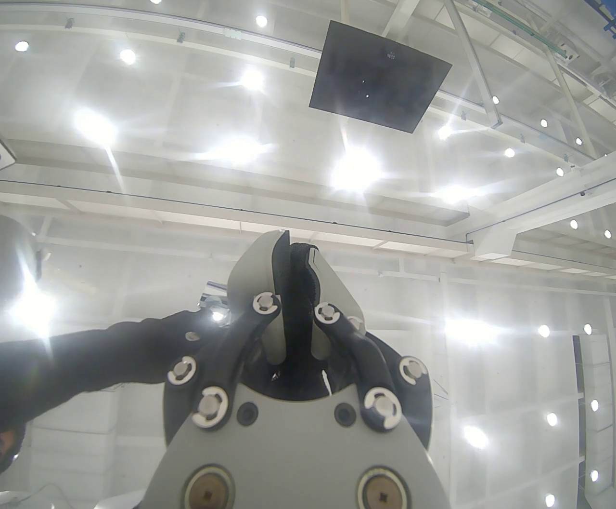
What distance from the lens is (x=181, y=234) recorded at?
5.202 m

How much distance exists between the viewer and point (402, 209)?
210.12 inches

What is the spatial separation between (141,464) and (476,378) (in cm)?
648.0

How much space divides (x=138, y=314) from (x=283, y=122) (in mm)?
5093

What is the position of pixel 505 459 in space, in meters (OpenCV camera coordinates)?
(4.005, 3.985, 3.938)

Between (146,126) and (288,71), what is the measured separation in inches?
113.36

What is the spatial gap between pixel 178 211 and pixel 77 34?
11.207 ft

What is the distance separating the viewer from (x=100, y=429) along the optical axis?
3.820 meters

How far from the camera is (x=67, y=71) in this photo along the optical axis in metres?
3.551

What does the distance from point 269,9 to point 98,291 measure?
644.2cm

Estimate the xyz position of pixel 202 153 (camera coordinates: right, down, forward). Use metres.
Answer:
(-1.938, -2.017, 4.518)

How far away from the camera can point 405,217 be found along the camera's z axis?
5.513 metres

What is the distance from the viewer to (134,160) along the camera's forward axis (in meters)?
4.468

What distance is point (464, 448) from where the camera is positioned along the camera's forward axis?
12.772ft

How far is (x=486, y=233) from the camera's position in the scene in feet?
15.136

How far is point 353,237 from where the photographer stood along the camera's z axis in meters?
4.821

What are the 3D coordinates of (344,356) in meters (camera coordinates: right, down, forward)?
(0.016, 0.036, 0.081)

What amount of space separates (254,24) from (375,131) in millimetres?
2876
